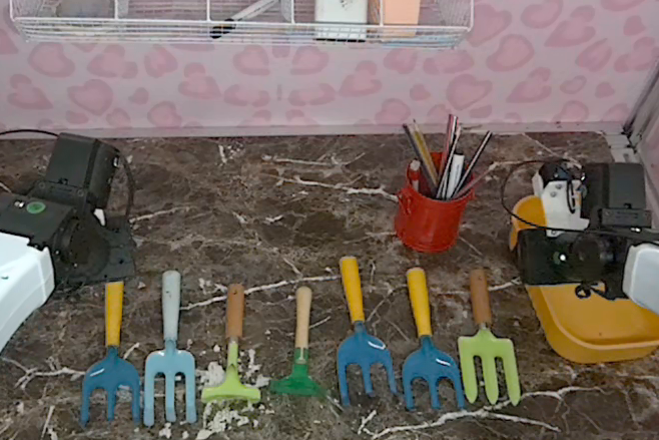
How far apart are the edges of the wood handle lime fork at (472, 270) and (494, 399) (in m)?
0.176
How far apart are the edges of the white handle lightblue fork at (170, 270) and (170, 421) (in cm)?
20.7
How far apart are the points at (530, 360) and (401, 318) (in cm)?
17.1
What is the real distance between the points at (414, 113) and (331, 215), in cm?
26.3
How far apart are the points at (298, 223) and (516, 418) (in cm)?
39.7
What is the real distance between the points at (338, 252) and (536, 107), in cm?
44.7
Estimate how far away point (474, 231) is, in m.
1.107
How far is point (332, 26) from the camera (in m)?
0.929
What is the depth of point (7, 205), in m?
0.617
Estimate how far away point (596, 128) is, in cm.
125.9
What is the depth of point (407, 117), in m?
1.265
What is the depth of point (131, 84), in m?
1.206
